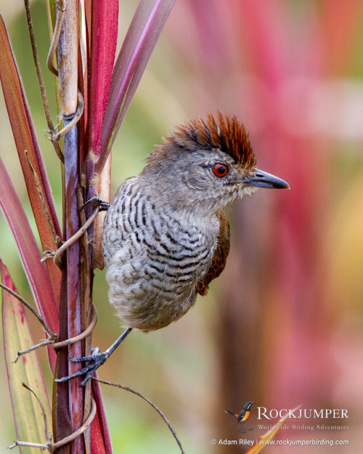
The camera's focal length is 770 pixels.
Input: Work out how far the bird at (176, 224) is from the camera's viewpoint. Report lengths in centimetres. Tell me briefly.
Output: The camera is 25.6 centimeters from the bird at (176, 224).
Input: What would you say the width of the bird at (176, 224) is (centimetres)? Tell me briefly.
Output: About 4.2 centimeters across.
